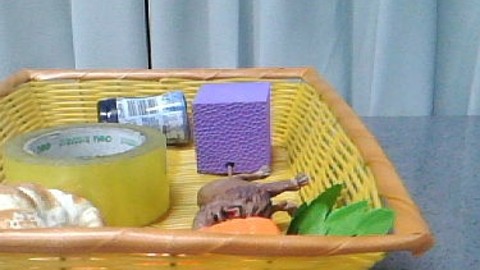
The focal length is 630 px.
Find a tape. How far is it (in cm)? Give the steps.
Pixel: (110, 164)
Edges: (5, 174), (167, 174)
Size in pixels = 167 - 5 = 162 px
Actual size ≈ 10.4 cm
Depth = focal length · actual size / size in pixels = 630 · 10.4 / 162 = 40.4 cm
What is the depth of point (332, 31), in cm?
73.3
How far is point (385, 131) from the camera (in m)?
0.687
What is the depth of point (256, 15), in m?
0.724
